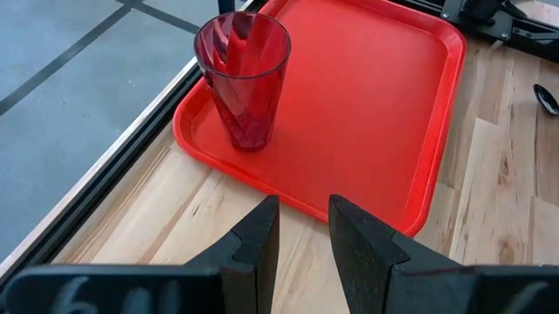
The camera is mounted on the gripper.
Hey, if someone wanted to slide the tray at (355, 146) so it lines up with the gripper, would they push it right or left in the photo?

left

with the gripper stationary, does the cup need to move left to line up with it? True or false?

false

Which way in the image, up or down, should the robot move the cup to put it at the tray at (355, 146)?

down

